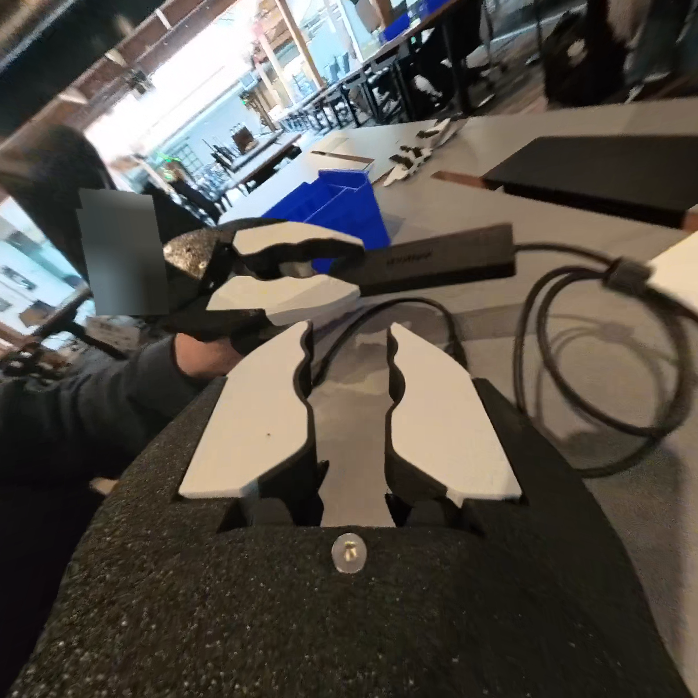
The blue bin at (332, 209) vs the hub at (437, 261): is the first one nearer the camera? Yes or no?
no

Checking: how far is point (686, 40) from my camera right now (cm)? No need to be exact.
123 cm.

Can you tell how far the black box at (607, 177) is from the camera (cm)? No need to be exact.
The black box at (607, 177) sits about 29 cm away.

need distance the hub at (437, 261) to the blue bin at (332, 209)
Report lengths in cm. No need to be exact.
~25 cm

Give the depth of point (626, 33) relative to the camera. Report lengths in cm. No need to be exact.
I'd say 168 cm.

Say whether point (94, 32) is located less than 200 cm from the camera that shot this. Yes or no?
no

